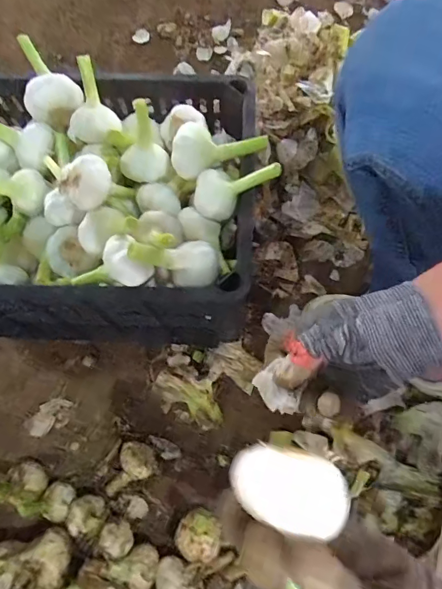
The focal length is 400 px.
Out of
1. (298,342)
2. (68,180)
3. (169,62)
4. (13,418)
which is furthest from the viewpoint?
(169,62)

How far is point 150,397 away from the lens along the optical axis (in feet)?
1.971

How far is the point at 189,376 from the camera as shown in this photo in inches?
22.24

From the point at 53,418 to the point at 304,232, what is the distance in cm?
48.3

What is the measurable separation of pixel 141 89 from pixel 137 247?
0.254 m

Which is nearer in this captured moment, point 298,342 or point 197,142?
point 298,342

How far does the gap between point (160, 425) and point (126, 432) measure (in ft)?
0.164

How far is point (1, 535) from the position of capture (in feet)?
1.806

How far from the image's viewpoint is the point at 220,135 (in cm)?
55.2

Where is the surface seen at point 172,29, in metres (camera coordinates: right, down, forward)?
(-0.101, -0.547, 0.815)

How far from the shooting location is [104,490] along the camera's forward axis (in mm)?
554

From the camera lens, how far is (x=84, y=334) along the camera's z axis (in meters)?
0.609

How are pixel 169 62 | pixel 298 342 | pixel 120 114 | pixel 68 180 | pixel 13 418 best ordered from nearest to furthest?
pixel 298 342, pixel 68 180, pixel 120 114, pixel 13 418, pixel 169 62

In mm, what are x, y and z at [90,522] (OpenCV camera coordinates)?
(-152, 267, 470)

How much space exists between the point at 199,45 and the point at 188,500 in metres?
0.827

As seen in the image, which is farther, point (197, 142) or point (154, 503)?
point (154, 503)

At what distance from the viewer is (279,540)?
20.3cm

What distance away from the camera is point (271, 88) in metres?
0.554

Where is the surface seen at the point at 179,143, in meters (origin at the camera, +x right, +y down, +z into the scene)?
(-0.045, -0.167, 0.437)

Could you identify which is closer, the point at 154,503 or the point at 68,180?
the point at 68,180

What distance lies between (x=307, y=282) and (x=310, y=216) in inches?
4.25

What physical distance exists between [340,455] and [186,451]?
21.3 centimetres

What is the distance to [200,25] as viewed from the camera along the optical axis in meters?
0.834
